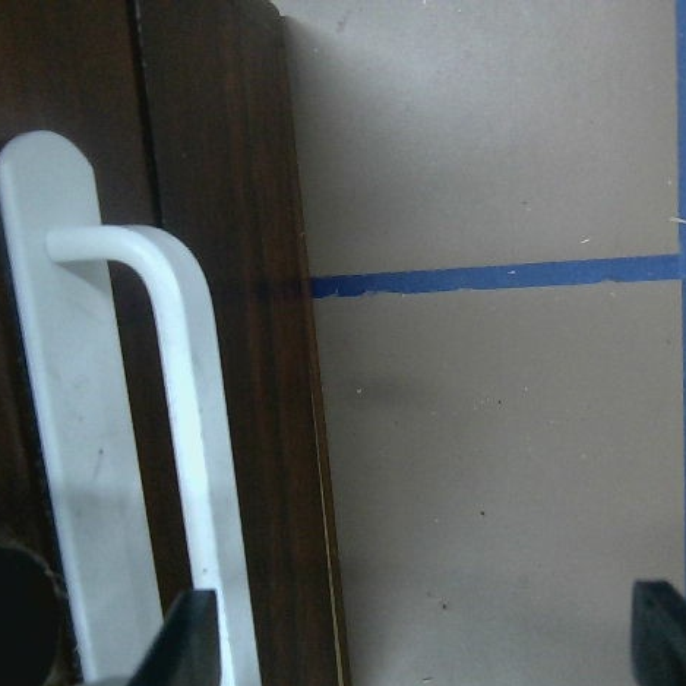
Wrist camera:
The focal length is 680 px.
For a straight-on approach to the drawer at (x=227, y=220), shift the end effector 6.1 cm to the left and 9.5 cm up.
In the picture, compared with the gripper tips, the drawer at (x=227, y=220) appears higher.
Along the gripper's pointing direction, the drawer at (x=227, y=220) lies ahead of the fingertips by 8.1 cm.
